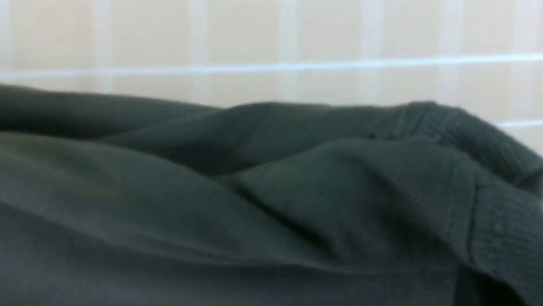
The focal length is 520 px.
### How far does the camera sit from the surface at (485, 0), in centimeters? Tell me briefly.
In this image, the depth of the surface at (485, 0) is roughly 29.3 cm.

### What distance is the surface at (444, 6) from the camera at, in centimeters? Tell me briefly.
Along the camera's viewing axis, the surface at (444, 6) is 29.0 cm out.

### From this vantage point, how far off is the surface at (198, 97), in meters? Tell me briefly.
The depth of the surface at (198, 97) is 0.281 m.

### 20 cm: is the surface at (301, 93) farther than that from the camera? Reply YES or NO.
YES

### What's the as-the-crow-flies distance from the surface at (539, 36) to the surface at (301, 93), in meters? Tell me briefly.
The surface at (301, 93) lies at a distance from the surface at (539, 36) of about 0.148 m.

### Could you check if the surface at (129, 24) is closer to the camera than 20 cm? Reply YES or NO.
NO

